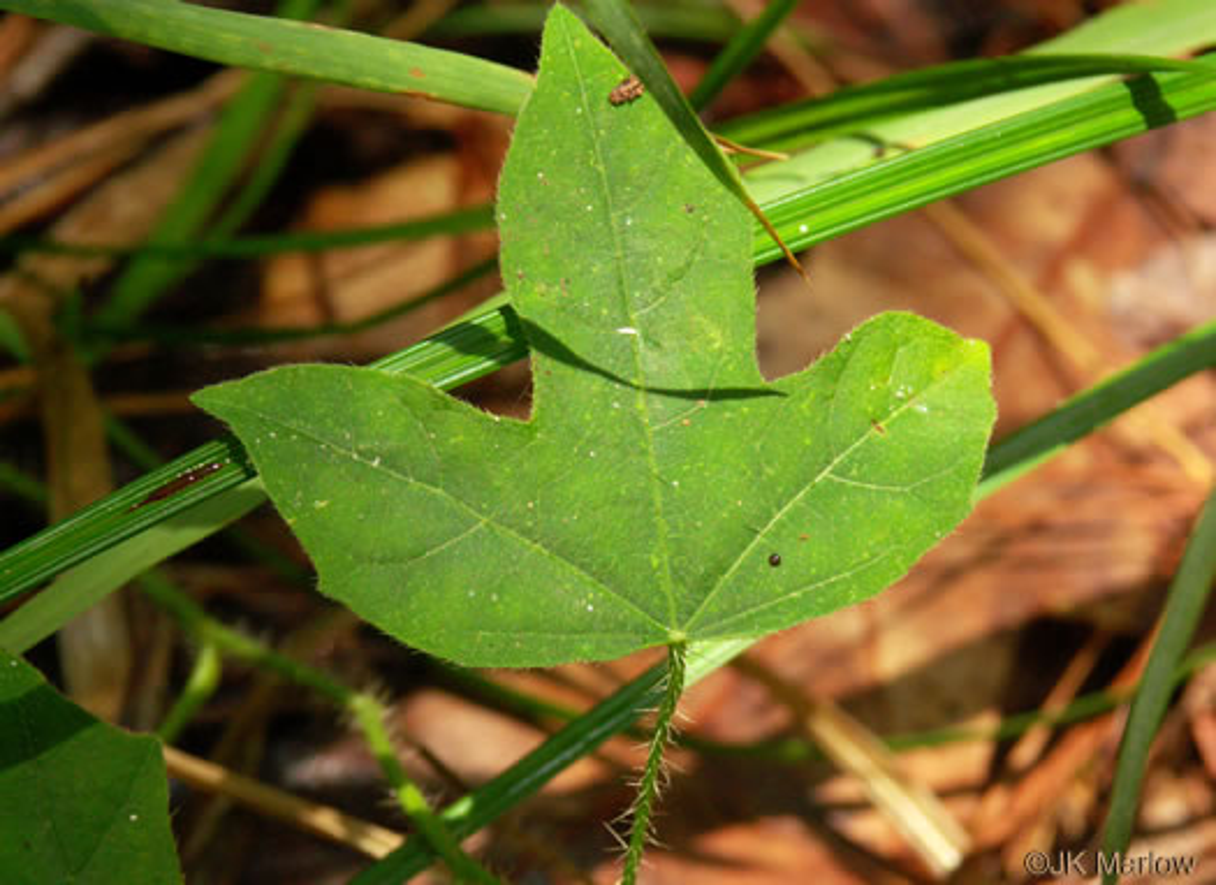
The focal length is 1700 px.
farther object (the leaf midrib near (633, 348) | the brown pine straw near (283, 805)) = The brown pine straw
measured distance the brown pine straw near (283, 805) to the leaf midrib near (633, 348) = 8.2 cm
the leaf midrib near (633, 348) real-world length = 5.5 cm
